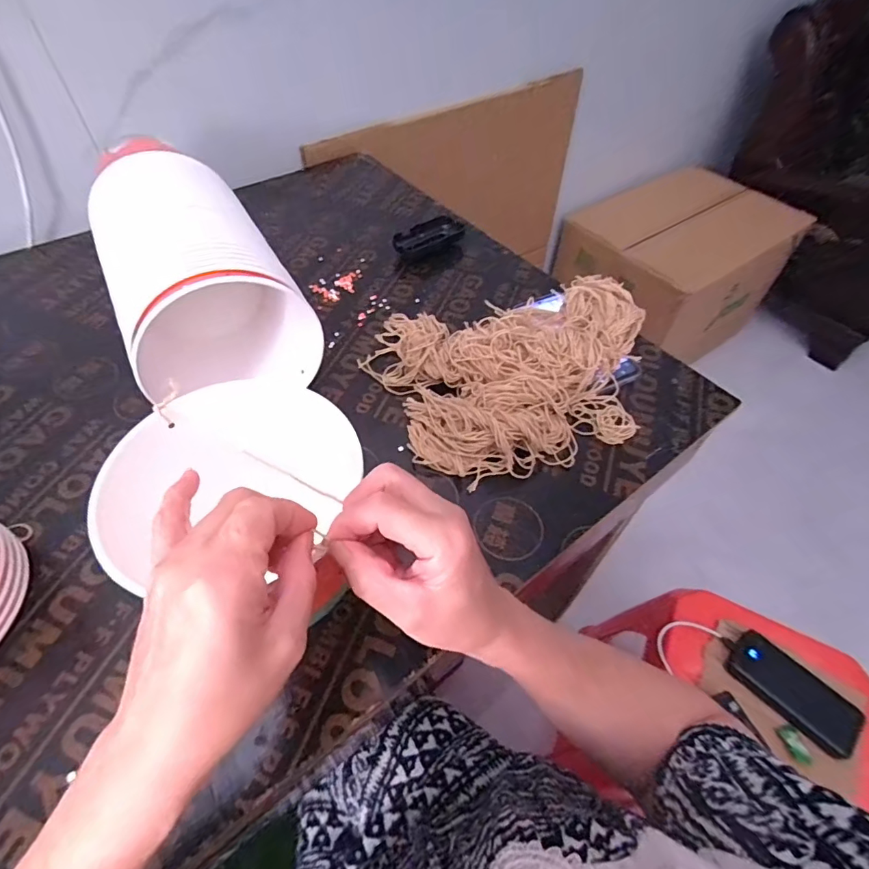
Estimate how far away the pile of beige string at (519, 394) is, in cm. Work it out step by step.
Edge pixels: (359, 368), (644, 312)
True size ≈ 32.7 cm
Apparent size = √((644 - 359)² + (368 - 312)²) = 290 px
Focal length ≈ 470 px
Depth = focal length × true size / apparent size = 470 × 32.7 / 290 = 53.0 cm
